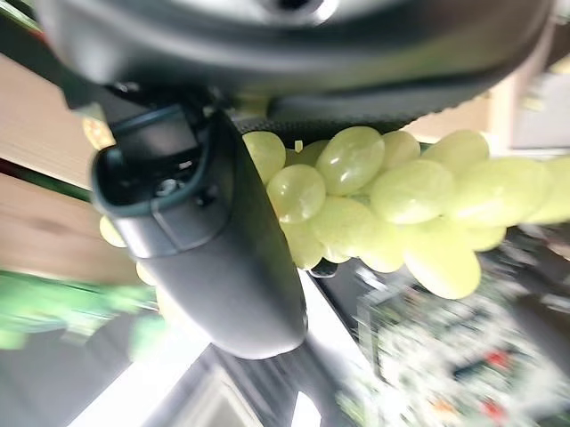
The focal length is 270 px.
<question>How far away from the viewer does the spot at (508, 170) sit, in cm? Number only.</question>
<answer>8</answer>
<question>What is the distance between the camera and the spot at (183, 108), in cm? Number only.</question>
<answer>5</answer>
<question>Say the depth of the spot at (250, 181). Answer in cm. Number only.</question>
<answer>6</answer>
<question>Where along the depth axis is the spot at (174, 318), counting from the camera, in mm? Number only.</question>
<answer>72</answer>
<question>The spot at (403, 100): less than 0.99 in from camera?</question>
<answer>Nope.</answer>
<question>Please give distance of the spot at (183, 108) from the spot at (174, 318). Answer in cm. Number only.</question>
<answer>5</answer>
